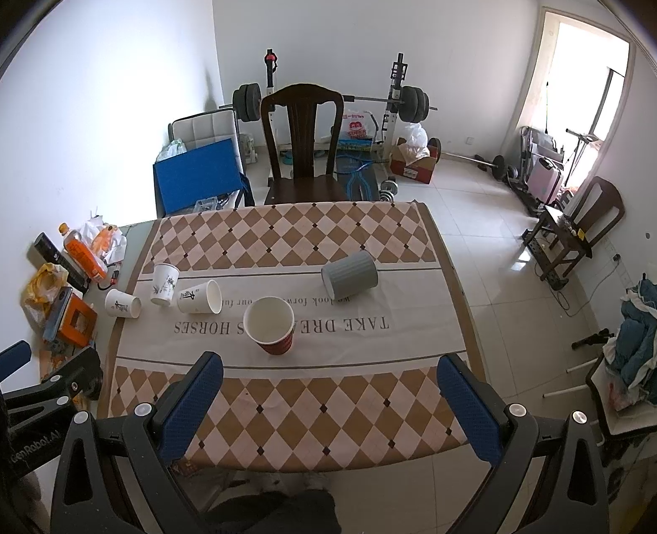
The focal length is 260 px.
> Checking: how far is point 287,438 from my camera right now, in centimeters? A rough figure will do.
Approx. 39 cm
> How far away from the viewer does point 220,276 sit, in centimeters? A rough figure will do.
Approx. 61 cm
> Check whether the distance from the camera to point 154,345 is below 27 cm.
No
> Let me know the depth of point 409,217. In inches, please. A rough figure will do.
Approx. 30 in
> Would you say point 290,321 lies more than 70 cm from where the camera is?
No
